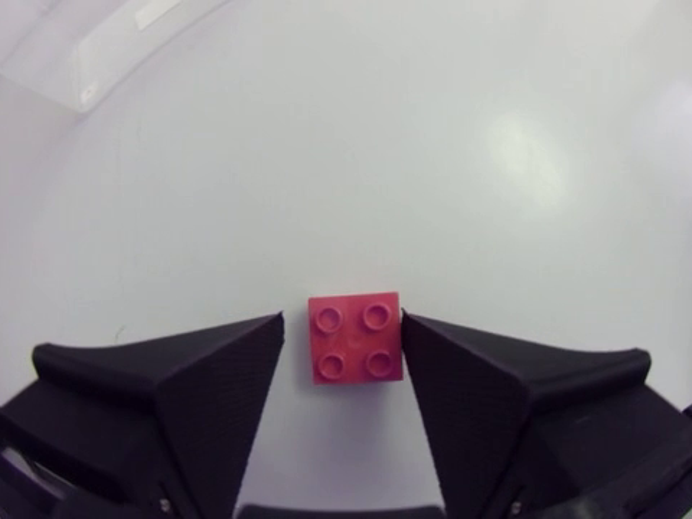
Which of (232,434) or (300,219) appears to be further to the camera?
(300,219)

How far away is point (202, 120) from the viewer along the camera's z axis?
14.9 centimetres

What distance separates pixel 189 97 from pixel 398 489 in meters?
0.225

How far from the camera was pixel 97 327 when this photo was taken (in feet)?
0.465

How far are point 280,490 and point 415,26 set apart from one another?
0.807ft

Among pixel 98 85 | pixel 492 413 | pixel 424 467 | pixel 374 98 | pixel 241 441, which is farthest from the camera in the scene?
pixel 98 85

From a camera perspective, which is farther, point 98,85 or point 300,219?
point 98,85

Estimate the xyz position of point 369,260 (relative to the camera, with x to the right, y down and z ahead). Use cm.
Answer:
(1.0, 0.0, 13.1)

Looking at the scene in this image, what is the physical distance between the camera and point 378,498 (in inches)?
4.60

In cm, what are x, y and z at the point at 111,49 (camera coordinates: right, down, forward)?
(-19.1, -16.6, 17.2)

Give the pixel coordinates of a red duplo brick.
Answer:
[355, 339]

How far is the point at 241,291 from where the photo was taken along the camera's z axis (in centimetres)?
13.5

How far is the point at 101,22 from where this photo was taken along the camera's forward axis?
0.606 feet

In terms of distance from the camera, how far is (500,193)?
12.8cm

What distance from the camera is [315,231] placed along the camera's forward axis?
5.30 inches

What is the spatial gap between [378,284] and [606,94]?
0.572 feet

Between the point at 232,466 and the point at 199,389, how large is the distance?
33 millimetres

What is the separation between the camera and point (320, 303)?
0.118 metres
